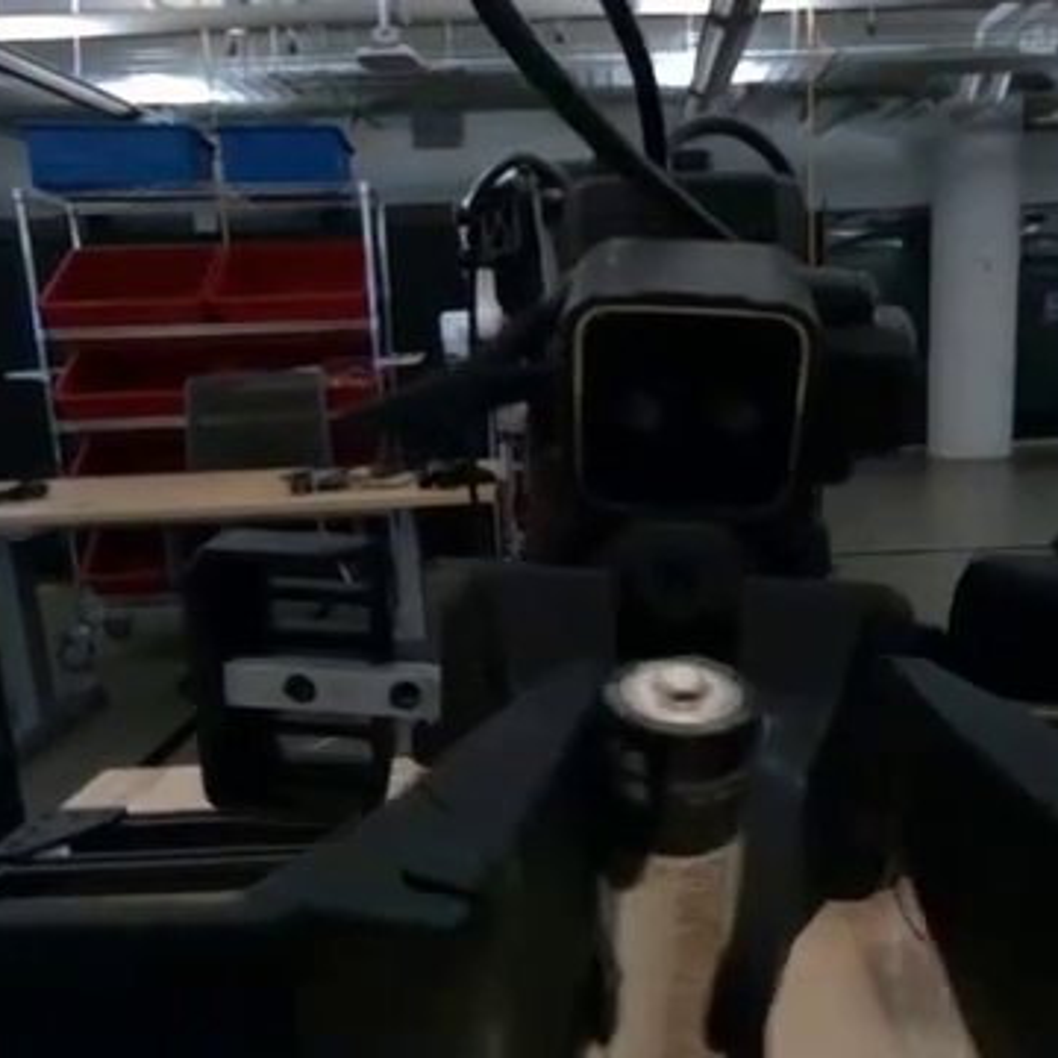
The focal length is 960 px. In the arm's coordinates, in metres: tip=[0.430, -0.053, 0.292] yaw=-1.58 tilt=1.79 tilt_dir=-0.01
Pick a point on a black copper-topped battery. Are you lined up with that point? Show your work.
Black copper-topped battery: at (686, 724)
Spot straight below the gripper: (738, 952)
Offset right in the image ≈ -0.007 m
Offset up in the image ≈ -0.018 m (measured parallel to the ground, though from here the point appears above the landing spot)
Image right, in the arm's axes = (cos(yaw), sin(yaw)) = (cos(-1.58), sin(-1.58)) = (-0.009, -1.000)
Image up, in the arm's axes = (-sin(yaw), cos(yaw)) = (1.000, -0.009)
Move = offset right · image right + offset up · image up = -0.007 · (-0.009, -1.000) + (-0.018) · (1.000, -0.009) = (-0.018, 0.007) m
New position = tip + move = (0.430, -0.053) + (-0.018, 0.007) = (0.412, -0.046) m
Length of the move = √((-0.018)² + 0.007²) = 0.019 m
Lined up (within 0.02 m)? 0.019 < 0.02, so yes
